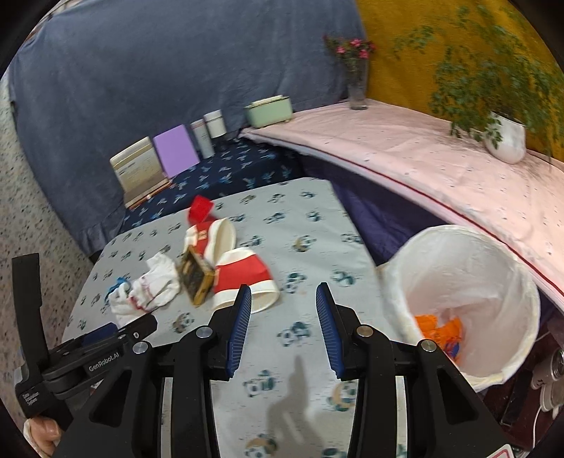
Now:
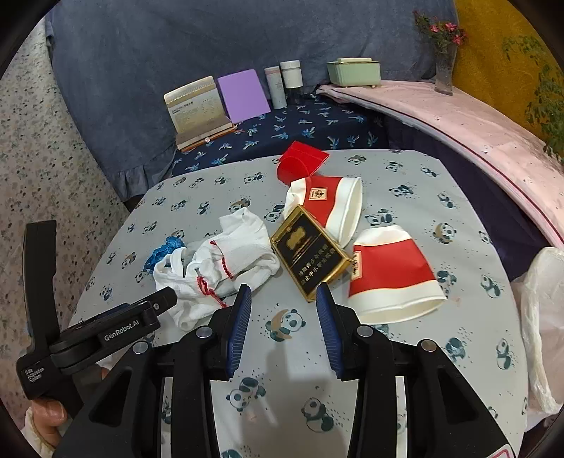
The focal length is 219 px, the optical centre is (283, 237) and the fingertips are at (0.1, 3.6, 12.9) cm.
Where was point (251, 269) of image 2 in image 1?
[164, 291]
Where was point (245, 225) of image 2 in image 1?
[161, 263]
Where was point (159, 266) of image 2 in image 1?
[112, 296]
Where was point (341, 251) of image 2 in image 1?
[206, 271]
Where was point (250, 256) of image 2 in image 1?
[163, 283]
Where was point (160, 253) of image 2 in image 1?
[113, 290]
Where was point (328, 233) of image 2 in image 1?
[203, 261]
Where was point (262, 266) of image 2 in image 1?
[171, 288]
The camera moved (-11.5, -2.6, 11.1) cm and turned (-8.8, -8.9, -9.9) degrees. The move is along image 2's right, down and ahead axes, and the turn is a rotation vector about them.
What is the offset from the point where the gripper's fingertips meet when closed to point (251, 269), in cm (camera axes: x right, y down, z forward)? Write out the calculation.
Match in image 1: (164, 291)
Lens distortion: too large to triangulate
Depth by eye ≈ 22.6 cm
Right of the camera = (x − centre x) × depth / focal length = (251 − 283) × 22.6 / 219 = -3.3 cm
Down from the camera = (y − centre y) × depth / focal length = (269 − 237) × 22.6 / 219 = 3.3 cm
Offset = (right, down, depth) − fingertips = (-3.3, 3.3, 22.6) − (0.1, 3.6, 12.9) = (-3.4, -0.3, 9.7) cm
Between the fingers? no
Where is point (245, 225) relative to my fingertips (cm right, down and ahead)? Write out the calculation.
Match in image 1: (161, 263)
Lens distortion: too large to triangulate
Depth by eye ≈ 25.6 cm
Right of the camera ≈ -4.6 cm
Down from the camera ≈ -1.4 cm
Offset = (right, down, depth) − fingertips = (-4.6, -1.4, 25.6) − (0.1, 3.6, 12.9) = (-4.7, -5.0, 12.7) cm
Between the fingers? no
